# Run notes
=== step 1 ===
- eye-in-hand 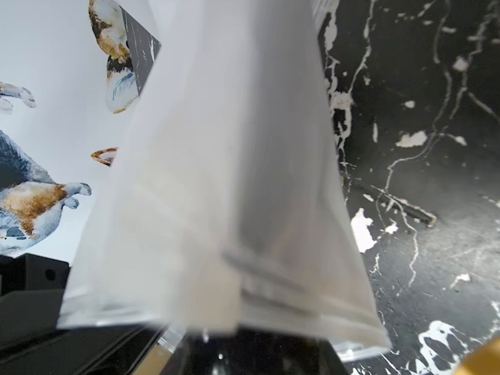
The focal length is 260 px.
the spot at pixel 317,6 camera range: 15 centimetres.
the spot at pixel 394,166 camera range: 14 centimetres.
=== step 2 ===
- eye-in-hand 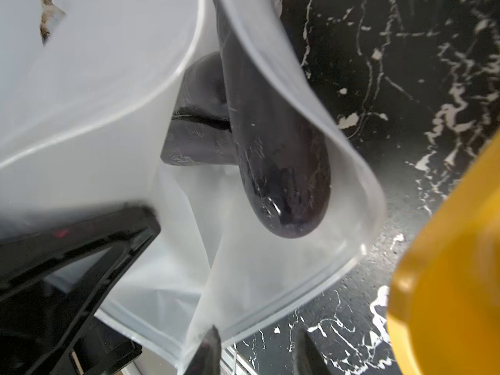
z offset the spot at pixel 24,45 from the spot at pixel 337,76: 30 centimetres.
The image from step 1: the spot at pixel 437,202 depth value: 13 centimetres.
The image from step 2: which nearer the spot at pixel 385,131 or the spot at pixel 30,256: The spot at pixel 30,256.
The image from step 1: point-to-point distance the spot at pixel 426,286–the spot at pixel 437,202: 5 centimetres.
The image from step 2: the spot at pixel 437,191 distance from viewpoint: 13 centimetres.
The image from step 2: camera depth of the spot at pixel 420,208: 14 centimetres.
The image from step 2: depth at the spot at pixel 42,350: 9 centimetres.
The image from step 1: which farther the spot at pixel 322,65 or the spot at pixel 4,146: The spot at pixel 4,146.
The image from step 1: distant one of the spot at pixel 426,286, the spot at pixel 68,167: The spot at pixel 68,167.
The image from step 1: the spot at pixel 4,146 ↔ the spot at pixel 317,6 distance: 57 centimetres.
